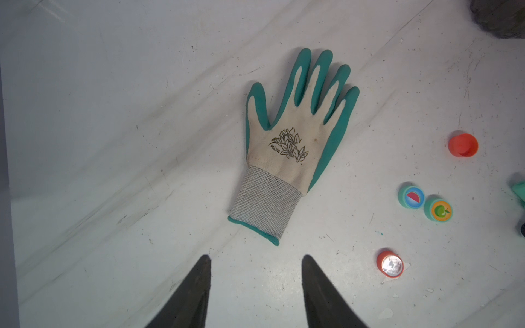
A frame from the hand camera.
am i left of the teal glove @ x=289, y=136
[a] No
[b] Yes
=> b
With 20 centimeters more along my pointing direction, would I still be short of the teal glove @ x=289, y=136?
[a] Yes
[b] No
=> b
